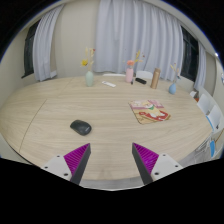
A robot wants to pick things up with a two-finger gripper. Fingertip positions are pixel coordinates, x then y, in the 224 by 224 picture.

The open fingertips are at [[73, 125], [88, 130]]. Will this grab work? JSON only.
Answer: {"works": false, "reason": "too_narrow"}

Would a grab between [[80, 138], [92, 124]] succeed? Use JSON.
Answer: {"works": true}

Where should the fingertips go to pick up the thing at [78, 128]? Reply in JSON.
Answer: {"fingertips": [[73, 133], [93, 128]]}

